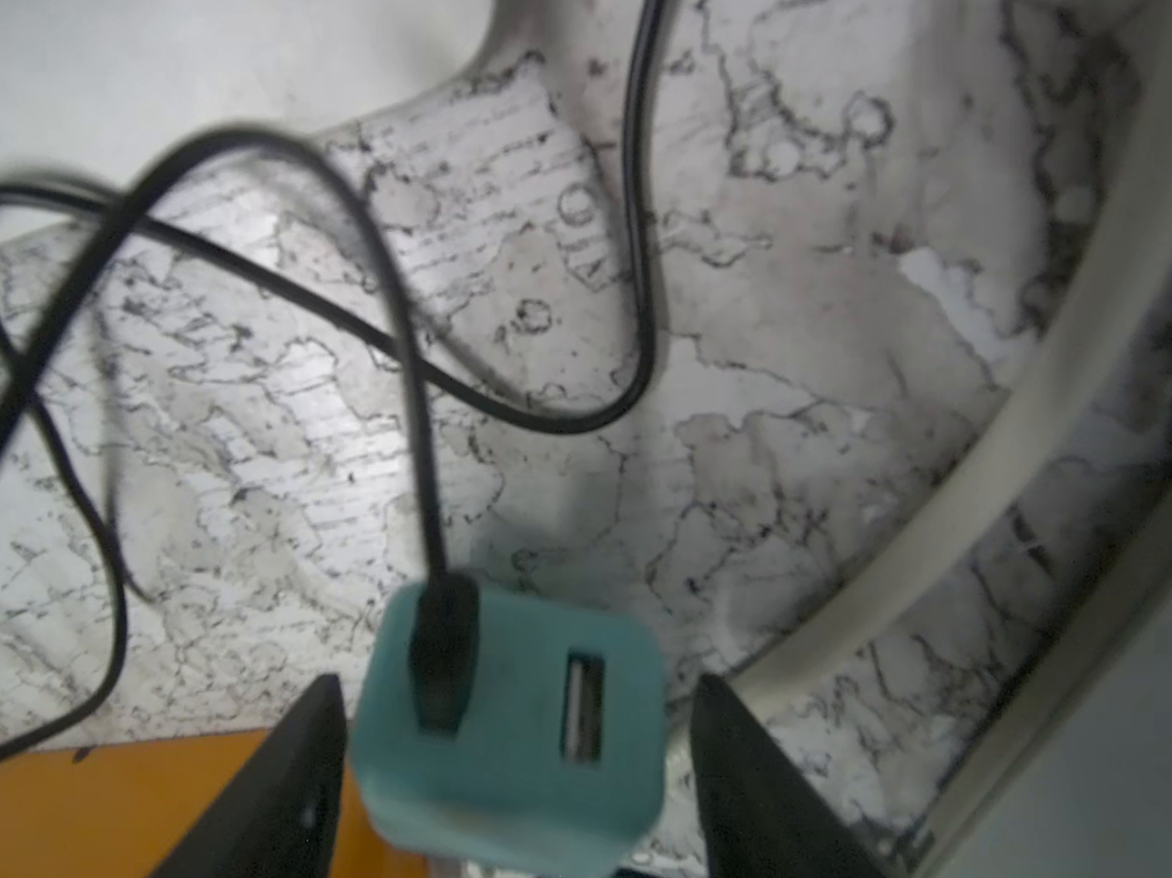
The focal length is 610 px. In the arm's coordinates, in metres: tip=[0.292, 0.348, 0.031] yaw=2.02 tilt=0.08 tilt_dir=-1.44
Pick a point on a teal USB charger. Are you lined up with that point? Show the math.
Teal USB charger: at (521, 786)
Where the gripper would land: (525, 718)
Error right in the image: about 0.000 m
Error up in the image: about 0.002 m
Image right, in the arm's axes = (cos(yaw), sin(yaw)) = (cos(2.02), sin(2.02)) = (-0.434, 0.901)
Image up, in the arm's axes = (-sin(yaw), cos(yaw)) = (-0.901, -0.434)
Move = error right * image right + error up * image up = 0.000 * (-0.434, 0.901) + 0.002 * (-0.901, -0.434) = (-0.002, -0.001) m
New position = tip + move = (0.292, 0.348) + (-0.002, -0.001) = (0.290, 0.347) m
Length of the move = sqrt((-0.002)^2 + (-0.001)^2) = 0.002 m
Lined up (within 0.02 m)? 0.002 < 0.02, so yes
